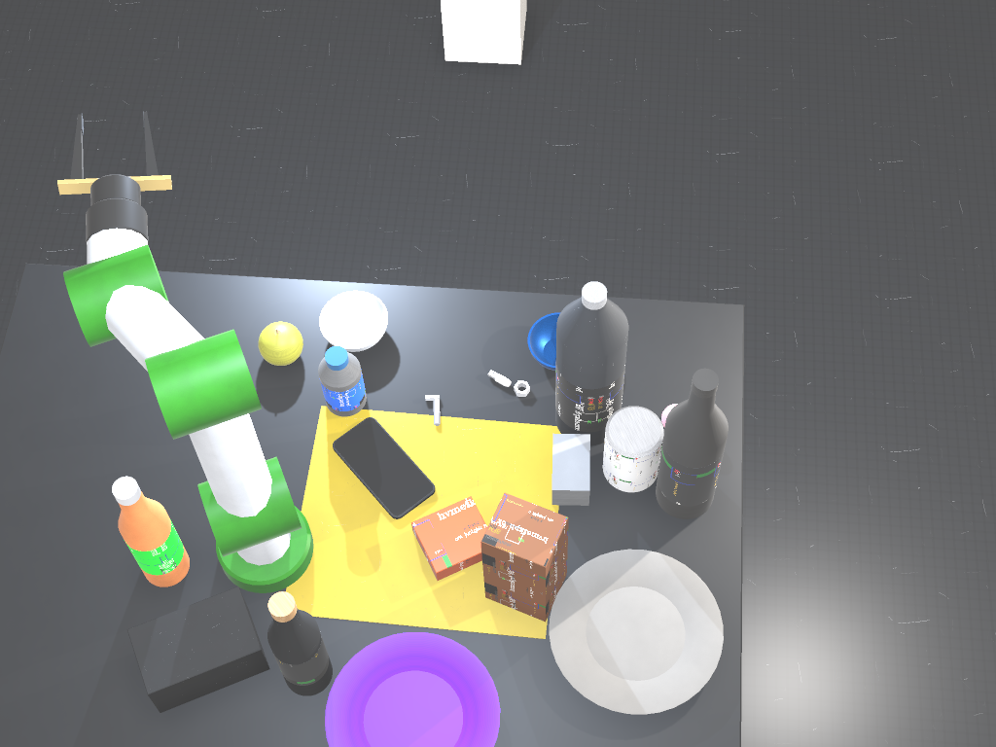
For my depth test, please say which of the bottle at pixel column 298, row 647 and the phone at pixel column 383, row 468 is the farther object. the phone
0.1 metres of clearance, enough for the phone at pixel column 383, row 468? yes
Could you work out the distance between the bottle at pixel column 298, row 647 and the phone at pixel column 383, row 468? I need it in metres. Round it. 0.3 metres
